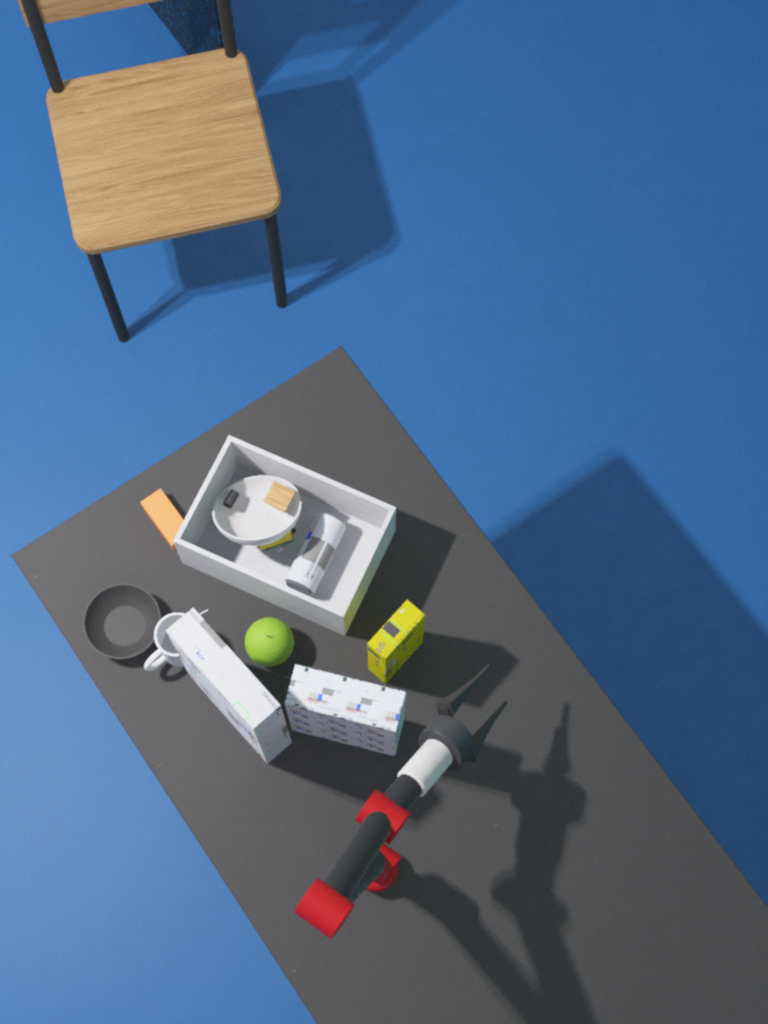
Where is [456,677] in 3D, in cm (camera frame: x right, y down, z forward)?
(11.8, 27.0, 251.9)

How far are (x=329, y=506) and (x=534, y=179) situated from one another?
1.481 m

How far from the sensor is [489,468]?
11.560ft

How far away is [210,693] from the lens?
7.898 feet

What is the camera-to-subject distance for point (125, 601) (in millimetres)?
2550

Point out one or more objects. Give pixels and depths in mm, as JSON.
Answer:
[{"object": "block", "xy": [163, 515], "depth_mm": 2579}, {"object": "bowl", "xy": [121, 621], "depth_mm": 2544}]

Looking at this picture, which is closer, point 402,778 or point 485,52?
point 402,778

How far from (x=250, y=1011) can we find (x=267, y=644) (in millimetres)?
1055

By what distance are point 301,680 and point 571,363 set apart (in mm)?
1541

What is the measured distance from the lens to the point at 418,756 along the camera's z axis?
7.405ft

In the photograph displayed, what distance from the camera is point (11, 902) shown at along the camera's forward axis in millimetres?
3209

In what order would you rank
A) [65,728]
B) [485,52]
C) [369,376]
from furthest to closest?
[485,52] > [369,376] > [65,728]

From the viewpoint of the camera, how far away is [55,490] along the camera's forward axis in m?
3.504

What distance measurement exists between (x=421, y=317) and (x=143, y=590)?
135.2 cm

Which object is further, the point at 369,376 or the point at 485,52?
the point at 485,52

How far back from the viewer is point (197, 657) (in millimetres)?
2232

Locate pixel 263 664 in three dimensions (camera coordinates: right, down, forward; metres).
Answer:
(-0.194, 0.245, 2.483)

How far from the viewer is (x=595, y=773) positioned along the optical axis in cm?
246.8
